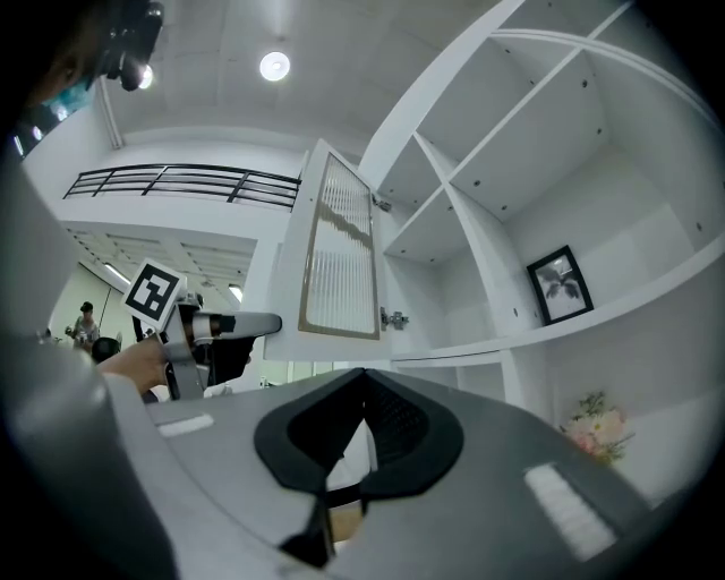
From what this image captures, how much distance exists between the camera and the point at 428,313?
1.663ft

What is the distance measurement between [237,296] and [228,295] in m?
0.808

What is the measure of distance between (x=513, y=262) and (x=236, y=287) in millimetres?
3131

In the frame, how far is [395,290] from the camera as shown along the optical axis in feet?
1.599

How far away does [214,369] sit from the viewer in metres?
0.163

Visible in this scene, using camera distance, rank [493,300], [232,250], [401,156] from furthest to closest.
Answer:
[232,250] → [401,156] → [493,300]

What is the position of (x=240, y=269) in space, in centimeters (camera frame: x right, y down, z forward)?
(-196.2, -29.1, 235.1)

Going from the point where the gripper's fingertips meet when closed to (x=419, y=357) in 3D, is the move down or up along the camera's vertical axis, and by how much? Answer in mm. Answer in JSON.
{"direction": "down", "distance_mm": 86}

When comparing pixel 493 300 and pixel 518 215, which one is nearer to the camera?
pixel 493 300

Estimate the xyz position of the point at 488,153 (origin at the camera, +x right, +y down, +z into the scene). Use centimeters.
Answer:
(22.9, -24.7, 22.4)

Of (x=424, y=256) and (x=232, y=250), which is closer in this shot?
(x=424, y=256)

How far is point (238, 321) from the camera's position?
168 millimetres

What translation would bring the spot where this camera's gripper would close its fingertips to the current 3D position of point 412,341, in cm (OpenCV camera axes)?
(13.9, 9.5, 33.9)

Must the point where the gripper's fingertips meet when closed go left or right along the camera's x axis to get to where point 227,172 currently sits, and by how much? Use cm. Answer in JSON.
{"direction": "left", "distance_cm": 198.6}

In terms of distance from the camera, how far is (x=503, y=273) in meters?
0.238

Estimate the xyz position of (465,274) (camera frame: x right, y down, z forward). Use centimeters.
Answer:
(31.6, -4.0, 49.2)

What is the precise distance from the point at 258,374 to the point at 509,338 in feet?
5.128

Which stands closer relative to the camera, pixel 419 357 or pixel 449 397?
pixel 449 397

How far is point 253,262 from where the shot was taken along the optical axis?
1.416 meters

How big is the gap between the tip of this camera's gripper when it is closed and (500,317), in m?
0.203

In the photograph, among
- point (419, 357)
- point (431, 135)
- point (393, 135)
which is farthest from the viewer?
point (393, 135)

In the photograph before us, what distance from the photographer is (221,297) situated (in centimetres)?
303.6

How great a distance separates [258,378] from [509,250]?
5.425 ft

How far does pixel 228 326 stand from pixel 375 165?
1786mm

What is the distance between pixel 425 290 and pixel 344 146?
11.623ft

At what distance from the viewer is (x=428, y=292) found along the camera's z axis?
1.770ft

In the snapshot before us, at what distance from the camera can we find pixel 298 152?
8.838 feet
